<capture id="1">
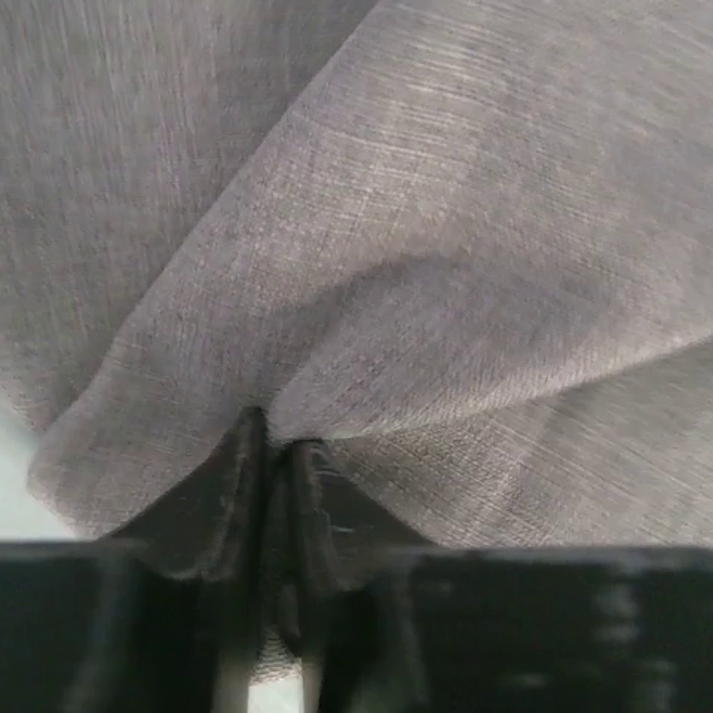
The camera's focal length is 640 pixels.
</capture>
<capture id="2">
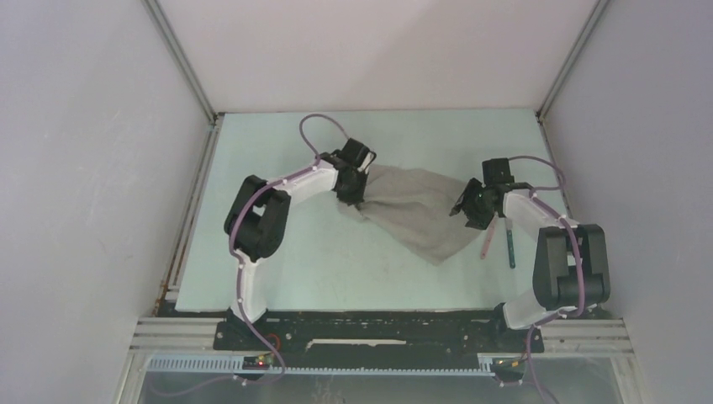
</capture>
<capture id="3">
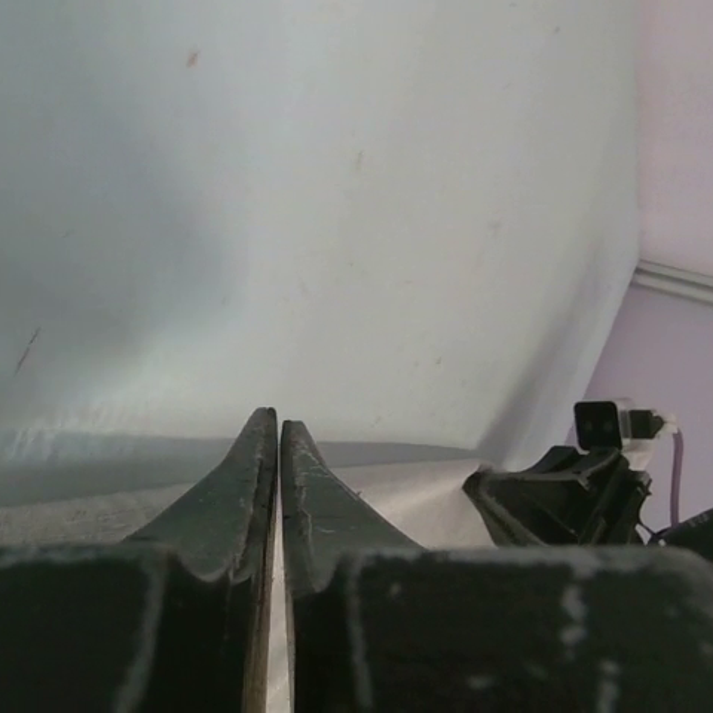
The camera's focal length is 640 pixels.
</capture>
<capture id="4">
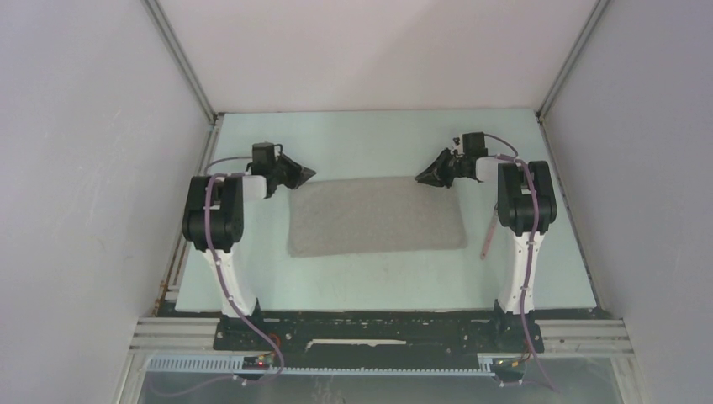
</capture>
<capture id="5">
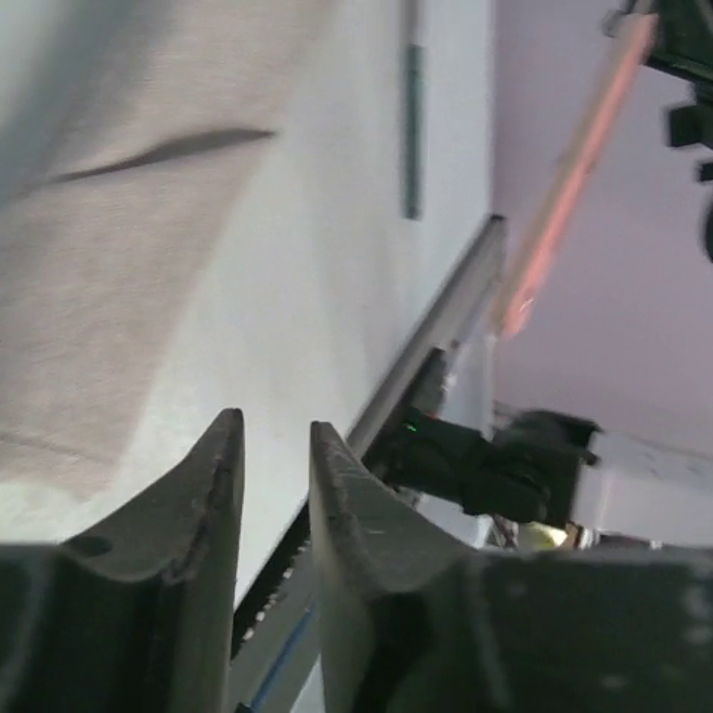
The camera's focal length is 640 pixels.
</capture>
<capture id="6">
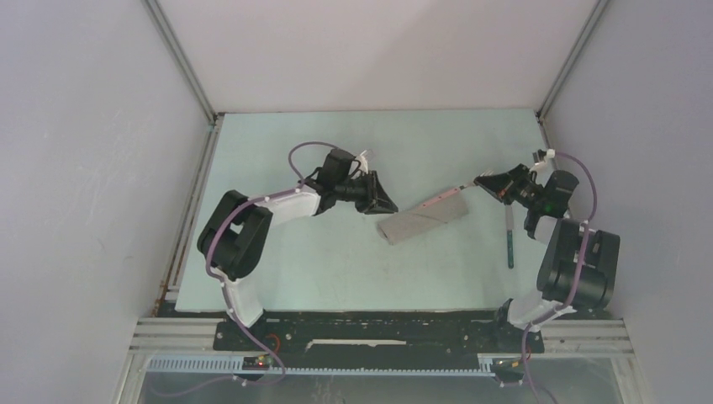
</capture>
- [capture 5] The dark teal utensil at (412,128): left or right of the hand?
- I'm going with right.
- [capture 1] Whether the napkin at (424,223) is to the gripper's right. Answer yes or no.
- yes
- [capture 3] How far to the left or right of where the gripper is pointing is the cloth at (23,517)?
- 5.1 cm to the left, roughly.
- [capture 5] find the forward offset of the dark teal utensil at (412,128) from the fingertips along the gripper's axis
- That'd be 31.5 cm.
